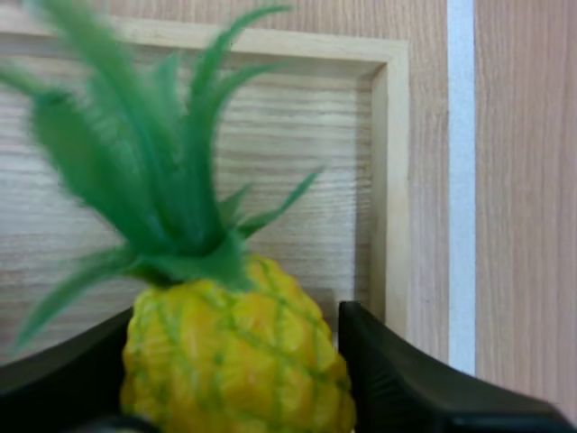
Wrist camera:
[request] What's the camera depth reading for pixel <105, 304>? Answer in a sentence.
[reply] Its depth is about 4.7 inches.
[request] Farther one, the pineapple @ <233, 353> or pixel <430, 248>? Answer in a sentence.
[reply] That's pixel <430, 248>.
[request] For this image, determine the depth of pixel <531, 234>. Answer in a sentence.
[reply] I'd estimate 5.9 inches.
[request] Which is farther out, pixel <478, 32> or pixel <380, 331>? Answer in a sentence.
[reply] It would be pixel <478, 32>.
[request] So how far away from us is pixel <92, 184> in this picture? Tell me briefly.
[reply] Somewhere near 3.1 inches.
